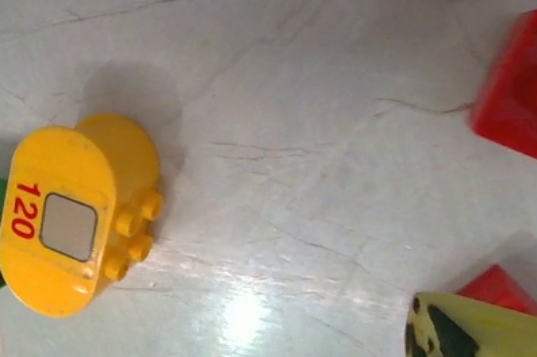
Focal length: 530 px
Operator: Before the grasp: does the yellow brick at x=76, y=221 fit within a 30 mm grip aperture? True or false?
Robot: false
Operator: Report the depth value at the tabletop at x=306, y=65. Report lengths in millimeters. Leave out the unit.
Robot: 161
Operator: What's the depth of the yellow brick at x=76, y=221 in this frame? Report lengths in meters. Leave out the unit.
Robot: 0.161
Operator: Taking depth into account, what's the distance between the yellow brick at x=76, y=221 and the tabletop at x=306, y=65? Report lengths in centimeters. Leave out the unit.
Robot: 8.4
